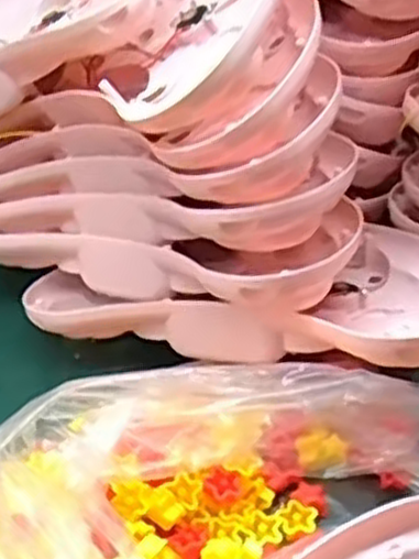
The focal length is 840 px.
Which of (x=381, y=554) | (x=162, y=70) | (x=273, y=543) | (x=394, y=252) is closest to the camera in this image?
(x=381, y=554)

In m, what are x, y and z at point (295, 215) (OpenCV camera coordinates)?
(0.055, -0.041, 0.560)

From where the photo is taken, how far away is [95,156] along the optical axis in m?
0.661

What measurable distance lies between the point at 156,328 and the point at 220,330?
2.03 inches

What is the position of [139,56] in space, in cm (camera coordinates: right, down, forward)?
(-5.6, -17.2, 66.3)

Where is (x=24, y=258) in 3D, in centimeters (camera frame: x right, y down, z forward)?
(-15.7, -1.8, 70.4)

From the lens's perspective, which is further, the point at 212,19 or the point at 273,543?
the point at 212,19

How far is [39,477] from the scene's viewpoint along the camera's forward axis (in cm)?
46.0

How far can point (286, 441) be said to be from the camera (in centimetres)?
56.6

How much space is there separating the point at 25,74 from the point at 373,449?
374 millimetres

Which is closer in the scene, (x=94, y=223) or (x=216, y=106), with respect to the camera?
(x=216, y=106)

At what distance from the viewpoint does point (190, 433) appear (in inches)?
20.72

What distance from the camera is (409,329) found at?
23.44 inches

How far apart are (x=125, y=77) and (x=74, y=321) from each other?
20.1cm

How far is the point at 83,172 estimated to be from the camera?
0.673m

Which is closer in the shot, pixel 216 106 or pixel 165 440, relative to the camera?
pixel 165 440

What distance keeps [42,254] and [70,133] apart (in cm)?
10.2

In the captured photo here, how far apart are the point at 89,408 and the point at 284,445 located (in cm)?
14.6

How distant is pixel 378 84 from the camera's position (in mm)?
710

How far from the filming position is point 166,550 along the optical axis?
0.507 m

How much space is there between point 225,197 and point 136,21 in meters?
0.151

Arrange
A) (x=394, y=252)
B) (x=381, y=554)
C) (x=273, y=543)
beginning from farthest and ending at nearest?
(x=394, y=252) → (x=273, y=543) → (x=381, y=554)

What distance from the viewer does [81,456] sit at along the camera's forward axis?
476 mm
